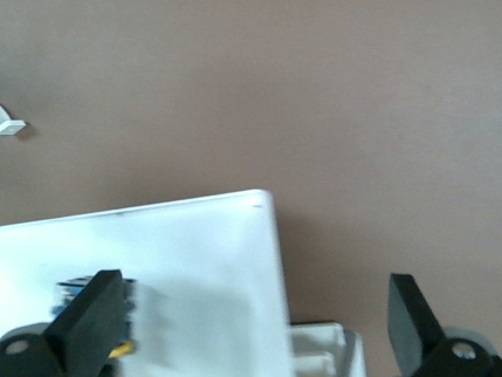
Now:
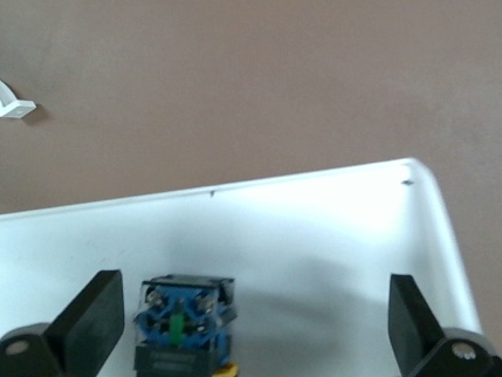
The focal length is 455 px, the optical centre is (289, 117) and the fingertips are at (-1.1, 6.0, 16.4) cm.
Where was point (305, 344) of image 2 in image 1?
[196, 330]
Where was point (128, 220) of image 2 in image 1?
[60, 236]
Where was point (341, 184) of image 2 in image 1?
[209, 209]
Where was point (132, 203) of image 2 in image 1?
[63, 221]
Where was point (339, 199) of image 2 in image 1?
[208, 221]
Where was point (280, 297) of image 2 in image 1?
[171, 294]
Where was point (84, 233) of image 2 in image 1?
[33, 244]
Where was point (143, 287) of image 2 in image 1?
[58, 287]
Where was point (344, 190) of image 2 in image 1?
[212, 214]
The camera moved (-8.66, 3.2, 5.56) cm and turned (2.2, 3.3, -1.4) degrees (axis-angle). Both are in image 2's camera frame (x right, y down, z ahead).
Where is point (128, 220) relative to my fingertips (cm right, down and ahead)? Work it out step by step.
Same point in image 1: (60, 236)
Lens distortion: small
Corrected for the turn = (60, 236) rotated by (-2.2, -3.3, 1.4) degrees = (20, 253)
Disparity in x = 20 − 128 = -108 px
Pixels from centre = 20 − 289 = -269 px
Depth = (focal length × move right − pixels from centre × move ahead) / disparity = (455 × (-8.66) − (-269) × 5.56) / (-108) = (-3940.3 − (-1495.64)) / (-108) = -2444.66 / (-108) = 22.6 cm
Right of the camera = (x − centre x) × depth / focal length = (128 − 289) × 22.6 / 455 = -8.0 cm
Down from the camera = (y − centre y) × depth / focal length = (220 − 117) × 22.6 / 455 = 5.1 cm
Offset = (right, down, depth) − fingertips = (-8.0, 5.1, 22.6) − (-1.1, 6.0, 16.4) = (-6.9, -0.9, 6.2) cm
Between the fingers? no
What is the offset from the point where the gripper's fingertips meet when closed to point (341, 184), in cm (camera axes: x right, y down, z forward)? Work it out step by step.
Same point in image 1: (209, 209)
Lens distortion: small
Corrected for the turn = (209, 209) rotated by (-2.2, -3.3, 1.4) degrees = (178, 226)
Disparity in x = 178 − 341 = -163 px
Pixels from centre = 178 − 289 = -111 px
Depth = (focal length × move right − pixels from centre × move ahead) / disparity = (455 × (-8.66) − (-111) × 5.56) / (-163) = (-3940.3 − (-617.16)) / (-163) = -3323.14 / (-163) = 20.4 cm
Right of the camera = (x − centre x) × depth / focal length = (341 − 289) × 20.4 / 455 = 2.3 cm
Down from the camera = (y − centre y) × depth / focal length = (184 − 117) × 20.4 / 455 = 3.0 cm
Offset = (right, down, depth) − fingertips = (2.3, 3.0, 20.4) − (-1.1, 6.0, 16.4) = (3.4, -3.0, 4.0) cm
Between the fingers? no
